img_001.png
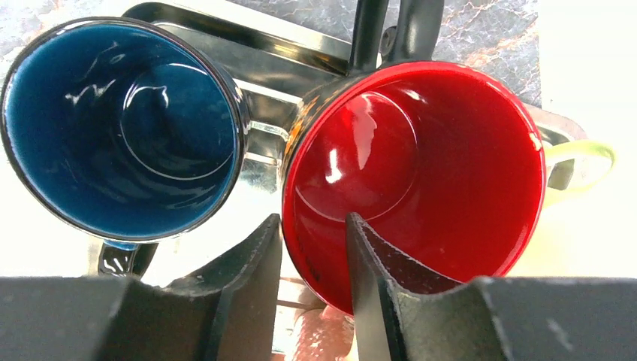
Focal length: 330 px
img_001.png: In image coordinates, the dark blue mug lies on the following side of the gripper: left.
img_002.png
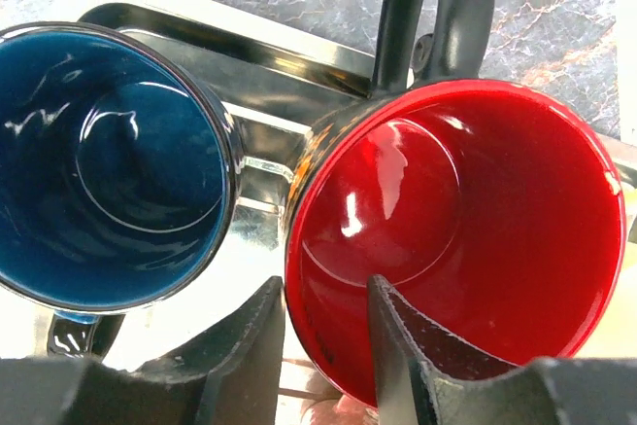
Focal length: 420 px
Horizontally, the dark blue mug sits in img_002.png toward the left.
